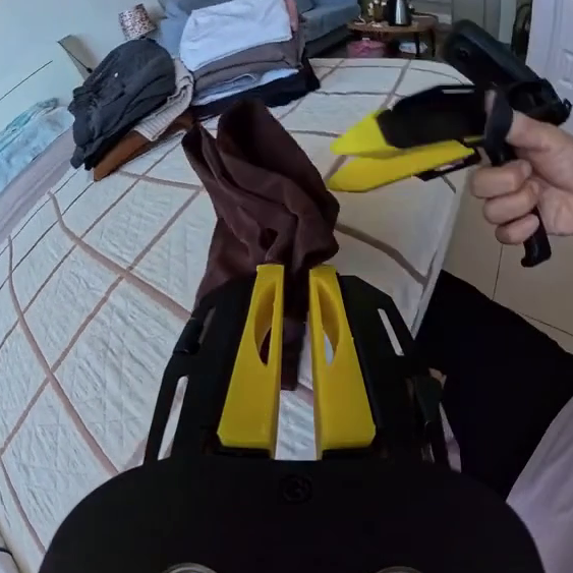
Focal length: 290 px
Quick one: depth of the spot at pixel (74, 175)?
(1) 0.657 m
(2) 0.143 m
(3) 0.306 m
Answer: (1) 0.657 m
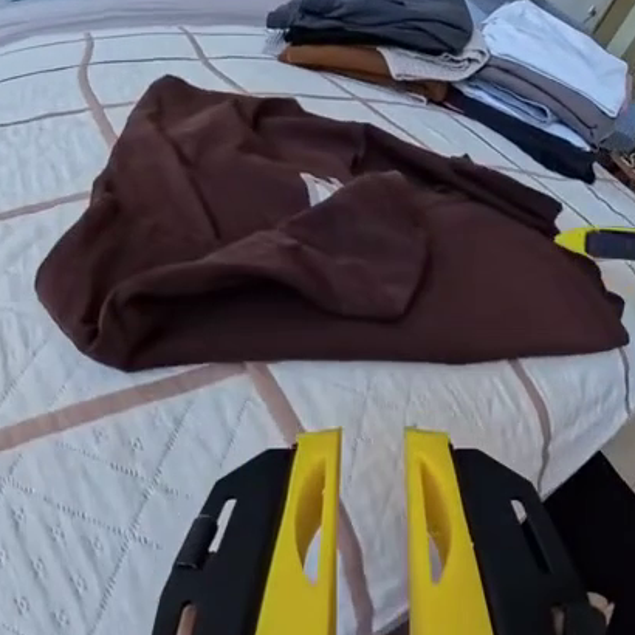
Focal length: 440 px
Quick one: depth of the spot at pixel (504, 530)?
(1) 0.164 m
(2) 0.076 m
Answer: (2) 0.076 m
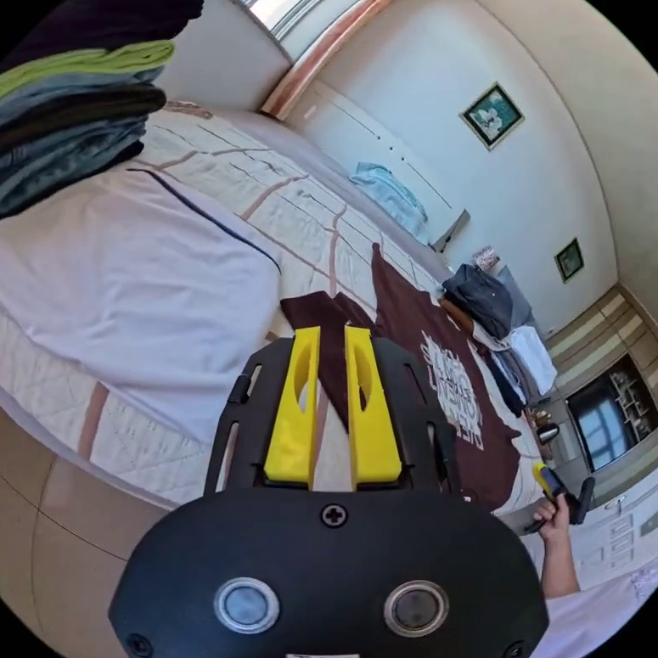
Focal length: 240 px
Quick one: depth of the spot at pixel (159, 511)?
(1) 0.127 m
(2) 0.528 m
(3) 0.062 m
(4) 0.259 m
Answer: (1) 0.127 m
